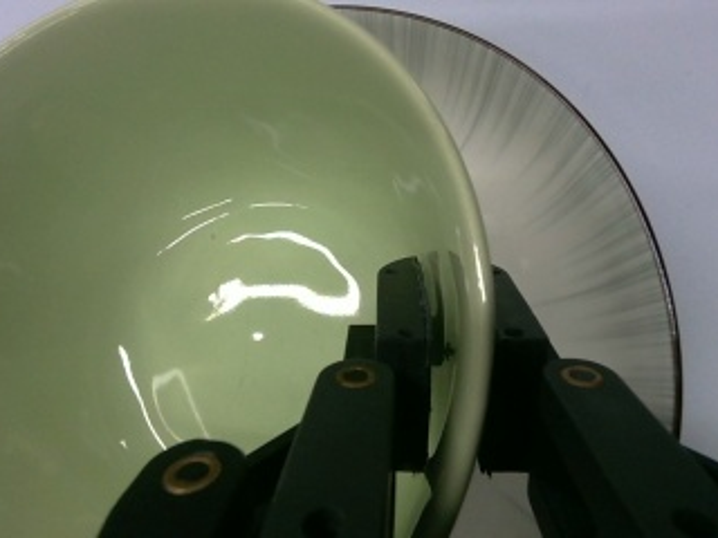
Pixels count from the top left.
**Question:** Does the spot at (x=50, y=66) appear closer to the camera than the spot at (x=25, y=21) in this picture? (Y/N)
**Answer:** Y

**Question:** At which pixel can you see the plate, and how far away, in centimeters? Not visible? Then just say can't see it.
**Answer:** (x=582, y=225), 10.7 cm

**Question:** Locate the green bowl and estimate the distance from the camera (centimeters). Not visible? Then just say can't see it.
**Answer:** (x=180, y=258), 12.5 cm

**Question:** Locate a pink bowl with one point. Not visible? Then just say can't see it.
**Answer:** can't see it

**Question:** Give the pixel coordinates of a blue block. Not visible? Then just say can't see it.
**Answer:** can't see it

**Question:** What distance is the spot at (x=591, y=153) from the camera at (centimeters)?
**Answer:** 10.1

